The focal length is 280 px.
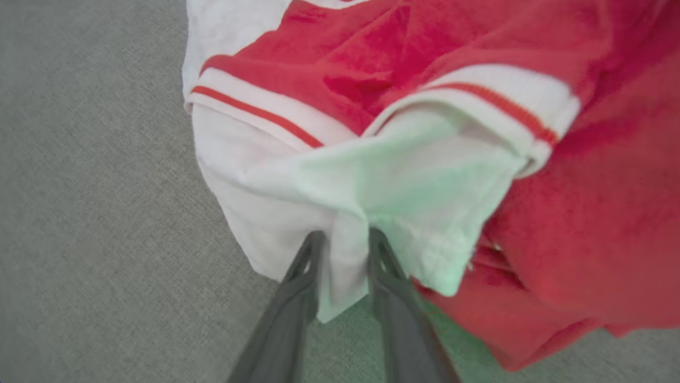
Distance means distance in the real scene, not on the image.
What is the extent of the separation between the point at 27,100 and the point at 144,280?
0.476ft

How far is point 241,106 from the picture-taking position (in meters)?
0.103

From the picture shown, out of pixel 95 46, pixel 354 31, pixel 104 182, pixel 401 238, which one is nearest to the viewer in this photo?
pixel 401 238

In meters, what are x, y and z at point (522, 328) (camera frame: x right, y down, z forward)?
(0.061, 0.045, 0.091)

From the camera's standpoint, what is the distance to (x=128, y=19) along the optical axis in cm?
17.5

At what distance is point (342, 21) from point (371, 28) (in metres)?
0.020

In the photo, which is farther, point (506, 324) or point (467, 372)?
point (467, 372)

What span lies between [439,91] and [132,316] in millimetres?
158

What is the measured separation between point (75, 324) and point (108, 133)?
0.326 feet

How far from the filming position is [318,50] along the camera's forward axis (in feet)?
0.384

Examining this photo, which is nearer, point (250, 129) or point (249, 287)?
point (250, 129)

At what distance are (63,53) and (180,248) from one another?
158 millimetres

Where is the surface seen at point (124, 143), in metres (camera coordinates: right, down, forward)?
(-0.118, -0.026, 0.149)

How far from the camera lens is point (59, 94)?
0.160m

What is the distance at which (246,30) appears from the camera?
0.469 feet

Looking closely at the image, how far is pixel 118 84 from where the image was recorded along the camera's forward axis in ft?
0.524

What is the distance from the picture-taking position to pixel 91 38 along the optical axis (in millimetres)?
171

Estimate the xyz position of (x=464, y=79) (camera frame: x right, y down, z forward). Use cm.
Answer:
(3.0, -2.7, 6.7)

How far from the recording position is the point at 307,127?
0.098 meters

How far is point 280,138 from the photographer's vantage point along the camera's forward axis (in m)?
0.098

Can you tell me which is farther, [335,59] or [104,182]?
[104,182]

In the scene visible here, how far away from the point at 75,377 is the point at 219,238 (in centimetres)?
9.2

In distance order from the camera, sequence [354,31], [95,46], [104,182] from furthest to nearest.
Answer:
[95,46]
[104,182]
[354,31]
